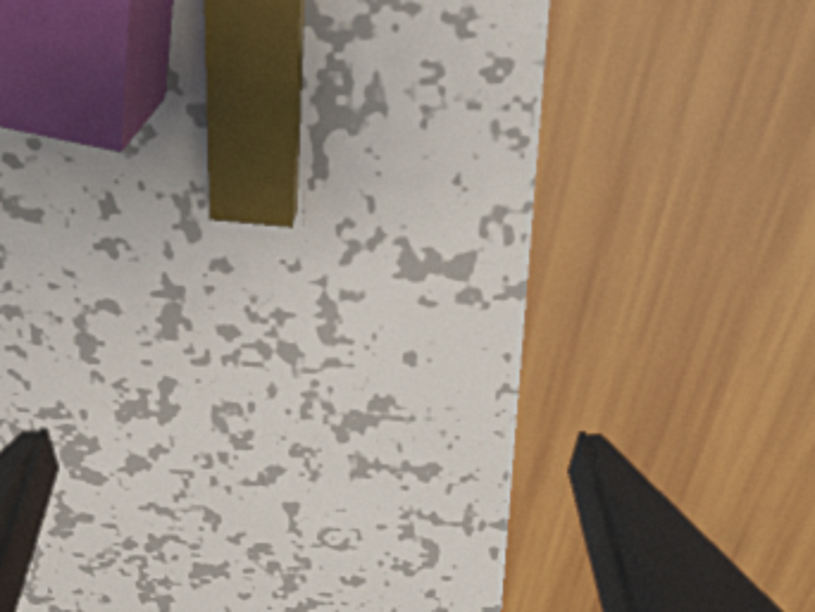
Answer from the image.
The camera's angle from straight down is 31°.
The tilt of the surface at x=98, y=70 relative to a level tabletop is 0°.
